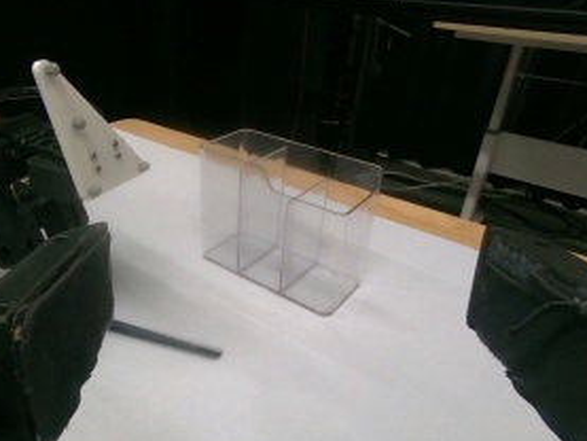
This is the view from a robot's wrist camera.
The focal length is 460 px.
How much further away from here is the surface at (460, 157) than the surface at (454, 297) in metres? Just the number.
1.83

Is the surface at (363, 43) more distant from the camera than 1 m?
yes

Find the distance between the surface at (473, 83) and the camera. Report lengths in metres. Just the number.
2.04

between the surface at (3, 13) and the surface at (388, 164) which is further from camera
surface at (388, 164)

